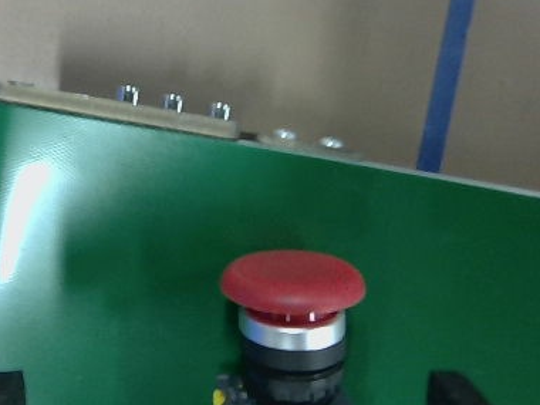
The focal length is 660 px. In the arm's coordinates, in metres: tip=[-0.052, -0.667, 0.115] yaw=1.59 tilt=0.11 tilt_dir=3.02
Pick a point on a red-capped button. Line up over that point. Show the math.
Red-capped button: at (292, 296)
Where the gripper would land: (220, 332)
Error right in the picture: about 0.019 m
Error up in the picture: about 0.015 m
Picture right, in the arm's axes = (cos(yaw), sin(yaw)) = (cos(1.59), sin(1.59)) = (-0.019, 1.000)
Picture up, in the arm's axes = (-sin(yaw), cos(yaw)) = (-1.000, -0.019)
Move = error right * picture right + error up * picture up = 0.019 * (-0.019, 1.000) + 0.015 * (-1.000, -0.019) = (-0.015, 0.019) m
New position = tip + move = (-0.052, -0.667) + (-0.015, 0.019) = (-0.067, -0.648) m
Length of the move = sqrt((-0.015)^2 + 0.019^2) = 0.024 m
Lined up to begin with (within 0.02 m)? 0.024 >= 0.02, so no
